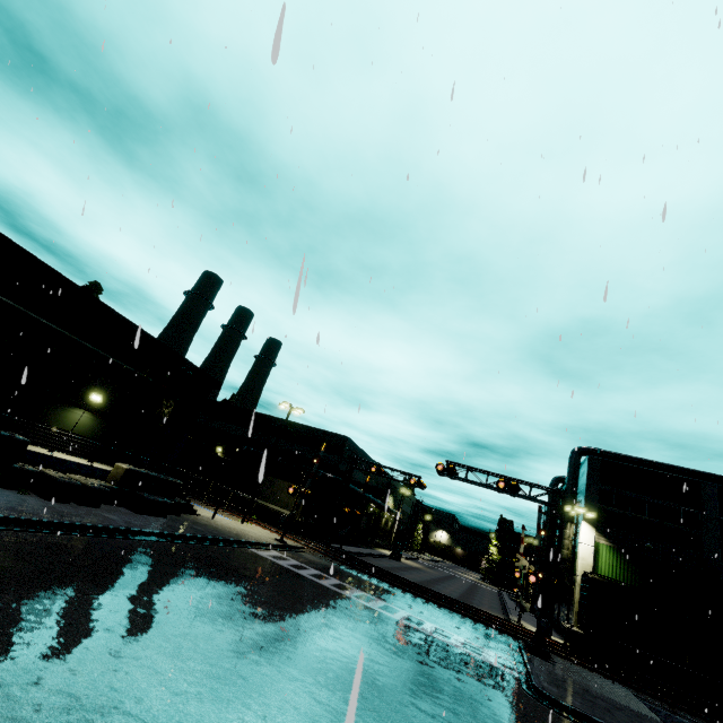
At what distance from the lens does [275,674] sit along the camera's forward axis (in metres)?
8.00

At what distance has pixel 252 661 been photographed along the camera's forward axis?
823 cm

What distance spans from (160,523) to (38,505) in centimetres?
554

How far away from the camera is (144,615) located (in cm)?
852

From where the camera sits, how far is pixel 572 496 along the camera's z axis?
32500 mm

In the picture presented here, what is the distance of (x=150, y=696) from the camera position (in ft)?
19.3

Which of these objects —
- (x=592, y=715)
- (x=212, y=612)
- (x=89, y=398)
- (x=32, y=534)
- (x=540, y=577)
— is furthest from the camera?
(x=540, y=577)

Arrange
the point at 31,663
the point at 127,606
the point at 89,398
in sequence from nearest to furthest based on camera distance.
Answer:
the point at 31,663 → the point at 127,606 → the point at 89,398

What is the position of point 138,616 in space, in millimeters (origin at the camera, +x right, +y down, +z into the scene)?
(-5164, 5896, 8367)

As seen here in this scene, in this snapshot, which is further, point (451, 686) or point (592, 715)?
point (592, 715)

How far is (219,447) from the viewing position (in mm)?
45688

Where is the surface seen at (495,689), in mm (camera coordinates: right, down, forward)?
(4583, 11234, 12375)

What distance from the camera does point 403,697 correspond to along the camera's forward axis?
363 inches

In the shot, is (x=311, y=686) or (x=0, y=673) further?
(x=311, y=686)

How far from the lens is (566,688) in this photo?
1479 centimetres

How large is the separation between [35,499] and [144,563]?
5562 millimetres

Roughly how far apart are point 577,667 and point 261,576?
1877 centimetres

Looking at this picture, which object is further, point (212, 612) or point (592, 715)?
point (592, 715)

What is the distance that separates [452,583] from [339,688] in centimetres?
4643

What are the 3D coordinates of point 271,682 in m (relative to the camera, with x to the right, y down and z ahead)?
(-1.90, 6.79, 7.63)

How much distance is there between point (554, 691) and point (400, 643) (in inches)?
239

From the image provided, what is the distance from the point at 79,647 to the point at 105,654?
46 cm

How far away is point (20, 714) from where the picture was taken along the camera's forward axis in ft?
15.4
